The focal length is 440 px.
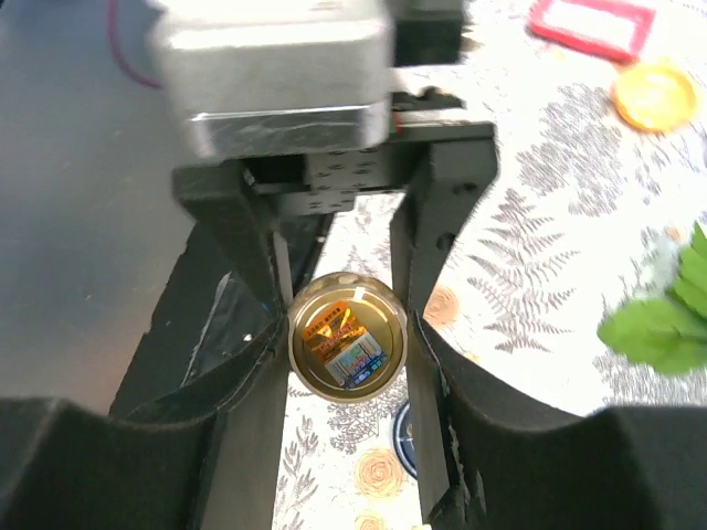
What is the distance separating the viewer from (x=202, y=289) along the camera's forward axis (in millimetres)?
407

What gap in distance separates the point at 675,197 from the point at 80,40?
675 mm

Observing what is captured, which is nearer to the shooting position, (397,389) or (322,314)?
(322,314)

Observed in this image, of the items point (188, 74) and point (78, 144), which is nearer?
point (188, 74)

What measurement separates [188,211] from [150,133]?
0.396m

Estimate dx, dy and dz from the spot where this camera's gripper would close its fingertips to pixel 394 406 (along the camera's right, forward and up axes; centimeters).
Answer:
(3.5, 21.1, -9.5)

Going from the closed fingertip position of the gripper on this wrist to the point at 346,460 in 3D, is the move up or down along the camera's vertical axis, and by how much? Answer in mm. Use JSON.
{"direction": "down", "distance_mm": 136}

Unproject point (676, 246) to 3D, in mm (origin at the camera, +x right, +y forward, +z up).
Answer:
(285, 379, 20)

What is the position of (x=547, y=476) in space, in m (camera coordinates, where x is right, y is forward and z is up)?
(0.021, 0.046, -0.022)

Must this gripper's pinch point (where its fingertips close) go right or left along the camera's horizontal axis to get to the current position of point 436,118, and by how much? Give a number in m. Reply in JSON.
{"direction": "right", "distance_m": 0.027}

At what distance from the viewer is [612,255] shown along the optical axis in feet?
1.253

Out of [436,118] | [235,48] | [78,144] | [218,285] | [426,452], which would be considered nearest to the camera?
[235,48]

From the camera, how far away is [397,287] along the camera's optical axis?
21.3 cm

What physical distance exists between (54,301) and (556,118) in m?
0.526

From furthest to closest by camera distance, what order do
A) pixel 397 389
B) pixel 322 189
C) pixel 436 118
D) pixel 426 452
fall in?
pixel 397 389 > pixel 322 189 > pixel 436 118 > pixel 426 452

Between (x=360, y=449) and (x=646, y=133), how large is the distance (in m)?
0.399

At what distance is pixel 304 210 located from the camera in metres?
0.208

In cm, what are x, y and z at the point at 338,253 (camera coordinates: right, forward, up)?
(-1.4, 40.6, 1.5)

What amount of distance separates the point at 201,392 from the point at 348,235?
33.4 cm

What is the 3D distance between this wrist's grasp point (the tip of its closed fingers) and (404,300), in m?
0.051

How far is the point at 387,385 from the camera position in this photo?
14.6cm

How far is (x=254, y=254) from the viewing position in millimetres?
164

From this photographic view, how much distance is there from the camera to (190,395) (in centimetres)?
8.0

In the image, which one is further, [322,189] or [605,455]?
[322,189]

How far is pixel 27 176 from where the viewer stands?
468 millimetres

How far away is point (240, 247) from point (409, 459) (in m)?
0.252

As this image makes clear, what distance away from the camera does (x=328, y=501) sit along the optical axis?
1.126ft
